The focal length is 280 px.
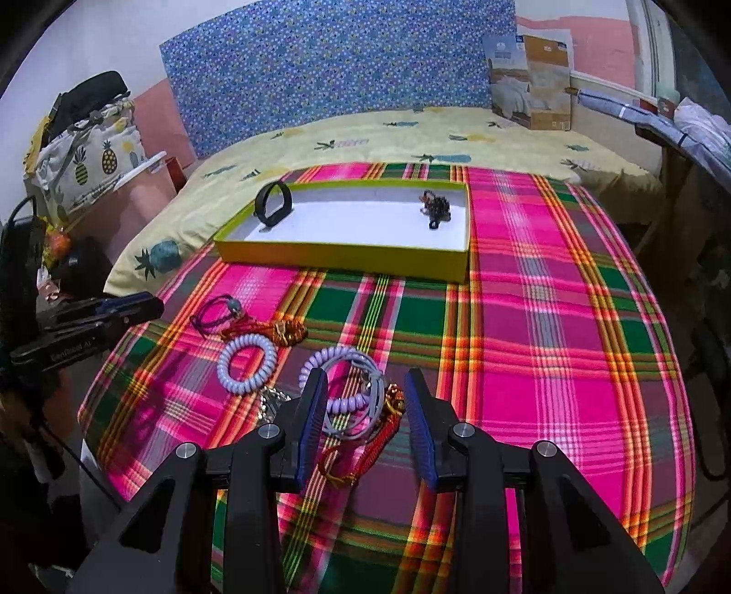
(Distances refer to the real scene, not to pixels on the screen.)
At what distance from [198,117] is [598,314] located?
1.758 metres

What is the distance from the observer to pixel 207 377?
20.2cm

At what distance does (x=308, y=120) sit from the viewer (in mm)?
1235

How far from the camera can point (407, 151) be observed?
753mm

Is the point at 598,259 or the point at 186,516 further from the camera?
the point at 598,259

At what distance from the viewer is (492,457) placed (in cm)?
6.3

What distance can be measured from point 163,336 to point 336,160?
2.329 feet

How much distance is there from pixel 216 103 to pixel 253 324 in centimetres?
153.2

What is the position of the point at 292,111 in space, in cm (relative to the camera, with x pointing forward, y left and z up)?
(118.2, 37.6, 102.3)

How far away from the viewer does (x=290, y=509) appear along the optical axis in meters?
0.127

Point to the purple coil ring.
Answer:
(340, 379)

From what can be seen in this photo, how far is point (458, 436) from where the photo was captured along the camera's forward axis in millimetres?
73

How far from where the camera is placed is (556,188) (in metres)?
0.343

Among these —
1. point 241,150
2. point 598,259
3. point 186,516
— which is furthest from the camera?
point 241,150

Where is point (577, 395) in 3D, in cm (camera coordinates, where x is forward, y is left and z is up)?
(14.7, -14.9, -6.2)

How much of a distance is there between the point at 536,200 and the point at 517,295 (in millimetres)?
211

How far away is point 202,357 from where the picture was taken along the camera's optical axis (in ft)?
0.710

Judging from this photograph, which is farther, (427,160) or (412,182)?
(427,160)
